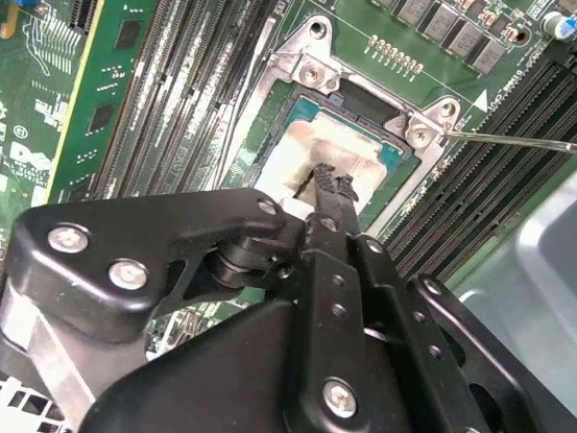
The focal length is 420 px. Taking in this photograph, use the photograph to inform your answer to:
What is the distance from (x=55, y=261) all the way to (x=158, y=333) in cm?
16.8

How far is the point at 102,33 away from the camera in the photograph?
0.114 m

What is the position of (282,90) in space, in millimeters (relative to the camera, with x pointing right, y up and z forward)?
(-2, 45, 149)

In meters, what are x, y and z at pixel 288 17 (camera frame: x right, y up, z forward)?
(0.000, 0.066, 0.137)

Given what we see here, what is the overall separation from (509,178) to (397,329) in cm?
10.8

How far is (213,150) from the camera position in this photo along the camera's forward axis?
163mm

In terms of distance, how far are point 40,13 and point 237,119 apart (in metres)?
0.073

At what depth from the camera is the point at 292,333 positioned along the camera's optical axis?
0.078 m

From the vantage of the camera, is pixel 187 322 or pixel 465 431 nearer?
pixel 465 431

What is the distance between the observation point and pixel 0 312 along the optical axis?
7.2 centimetres

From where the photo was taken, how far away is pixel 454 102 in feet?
0.491

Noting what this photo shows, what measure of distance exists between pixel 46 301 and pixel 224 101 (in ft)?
0.340

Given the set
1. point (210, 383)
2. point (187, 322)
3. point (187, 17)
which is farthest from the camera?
point (187, 322)

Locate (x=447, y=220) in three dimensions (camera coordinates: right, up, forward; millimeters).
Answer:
(68, -2, 177)

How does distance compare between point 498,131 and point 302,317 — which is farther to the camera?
point 498,131

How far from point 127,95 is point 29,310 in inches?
3.94

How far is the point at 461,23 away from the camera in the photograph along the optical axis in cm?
13.4

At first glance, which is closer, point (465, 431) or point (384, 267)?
point (465, 431)

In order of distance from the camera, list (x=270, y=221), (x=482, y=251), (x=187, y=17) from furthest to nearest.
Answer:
(x=482, y=251)
(x=187, y=17)
(x=270, y=221)

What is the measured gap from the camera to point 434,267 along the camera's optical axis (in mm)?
193

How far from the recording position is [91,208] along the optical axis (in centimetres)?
7.9

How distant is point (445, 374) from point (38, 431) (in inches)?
9.78

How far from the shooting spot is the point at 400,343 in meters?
0.086
